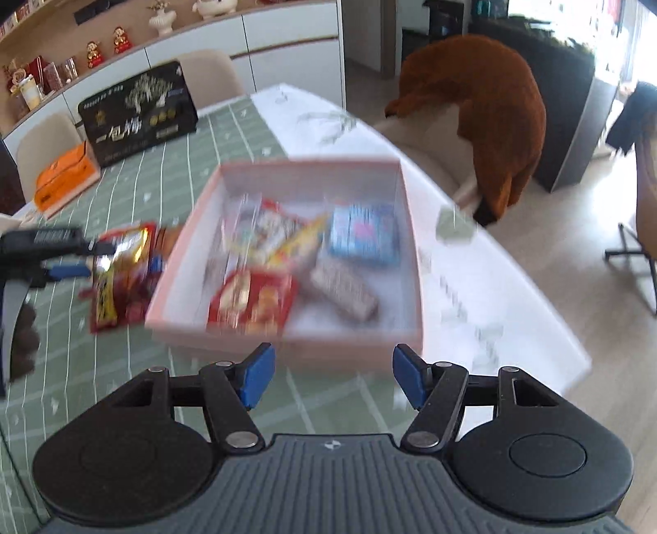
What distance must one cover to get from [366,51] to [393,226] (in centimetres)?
349.6

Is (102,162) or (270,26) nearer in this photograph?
(102,162)

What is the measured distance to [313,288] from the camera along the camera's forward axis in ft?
0.880

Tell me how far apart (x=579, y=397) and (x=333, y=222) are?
1.282 metres

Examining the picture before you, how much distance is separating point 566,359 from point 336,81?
150.3 centimetres

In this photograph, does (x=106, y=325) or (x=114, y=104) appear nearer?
(x=106, y=325)

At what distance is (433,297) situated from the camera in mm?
278

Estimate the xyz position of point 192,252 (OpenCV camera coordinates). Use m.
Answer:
(-0.131, -0.023, 0.266)

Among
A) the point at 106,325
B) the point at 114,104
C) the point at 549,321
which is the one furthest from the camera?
the point at 114,104

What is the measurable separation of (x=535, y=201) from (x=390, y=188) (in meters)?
1.725

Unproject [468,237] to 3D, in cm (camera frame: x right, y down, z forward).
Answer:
(14.5, -4.2, 30.1)

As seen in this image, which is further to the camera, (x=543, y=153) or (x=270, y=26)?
(x=543, y=153)

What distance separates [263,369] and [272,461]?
0.060 meters

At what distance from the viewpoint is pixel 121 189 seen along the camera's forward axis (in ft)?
1.413

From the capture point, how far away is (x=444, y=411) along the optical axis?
6.6 cm

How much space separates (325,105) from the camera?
0.530 meters

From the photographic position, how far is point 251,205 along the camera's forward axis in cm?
32.8

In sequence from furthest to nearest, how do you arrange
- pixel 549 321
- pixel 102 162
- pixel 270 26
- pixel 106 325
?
pixel 270 26 → pixel 102 162 → pixel 106 325 → pixel 549 321

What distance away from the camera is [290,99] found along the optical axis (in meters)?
0.554

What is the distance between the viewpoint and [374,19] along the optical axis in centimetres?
232.3

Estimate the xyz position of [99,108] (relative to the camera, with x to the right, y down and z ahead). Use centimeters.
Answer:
(-46.6, -33.6, 41.1)

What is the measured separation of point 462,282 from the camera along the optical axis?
281 millimetres

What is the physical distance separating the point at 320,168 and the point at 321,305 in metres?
0.146
